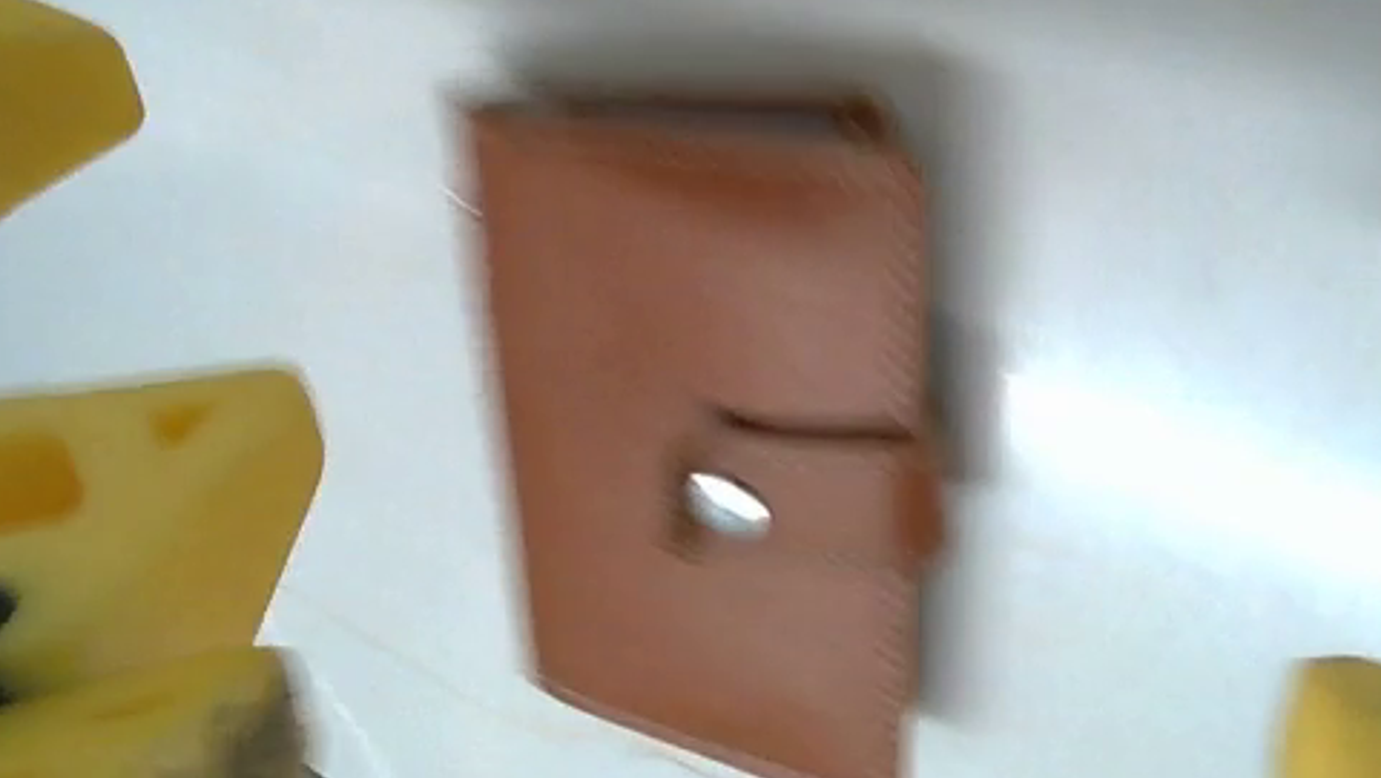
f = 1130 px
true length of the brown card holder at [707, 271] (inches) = 4.2
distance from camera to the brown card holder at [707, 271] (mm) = 154
